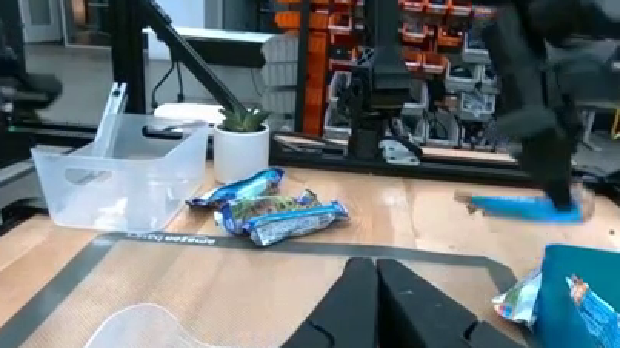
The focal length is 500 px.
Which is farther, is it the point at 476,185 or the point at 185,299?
the point at 476,185

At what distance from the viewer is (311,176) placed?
2.427 ft

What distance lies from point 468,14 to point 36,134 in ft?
6.160

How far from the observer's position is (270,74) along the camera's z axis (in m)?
2.926

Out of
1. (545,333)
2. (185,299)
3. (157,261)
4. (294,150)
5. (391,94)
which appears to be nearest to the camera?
(545,333)

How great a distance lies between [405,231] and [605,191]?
383mm

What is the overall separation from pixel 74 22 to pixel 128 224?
4440mm

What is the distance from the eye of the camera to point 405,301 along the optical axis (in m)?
0.080

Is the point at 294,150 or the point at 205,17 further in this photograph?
the point at 205,17

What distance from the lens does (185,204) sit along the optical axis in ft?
2.003

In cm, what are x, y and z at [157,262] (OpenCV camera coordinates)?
(-14.6, 8.6, 48.2)

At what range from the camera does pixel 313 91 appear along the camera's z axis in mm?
2793

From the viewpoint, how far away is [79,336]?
37.6 centimetres

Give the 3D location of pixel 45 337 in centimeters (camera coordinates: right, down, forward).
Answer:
(-19.7, 12.2, 37.1)

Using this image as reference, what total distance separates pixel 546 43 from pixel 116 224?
1.562ft

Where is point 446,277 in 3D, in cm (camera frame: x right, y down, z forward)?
(13.8, 10.4, 49.1)

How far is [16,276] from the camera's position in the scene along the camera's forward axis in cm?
44.6

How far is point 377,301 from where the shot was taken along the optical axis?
82 millimetres

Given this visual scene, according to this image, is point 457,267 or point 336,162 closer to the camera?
point 457,267

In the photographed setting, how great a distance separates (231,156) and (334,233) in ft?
0.623

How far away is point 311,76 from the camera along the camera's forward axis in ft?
9.102

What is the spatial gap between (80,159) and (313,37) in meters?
2.307

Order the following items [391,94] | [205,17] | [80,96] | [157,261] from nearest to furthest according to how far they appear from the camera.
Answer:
[157,261] < [391,94] < [80,96] < [205,17]
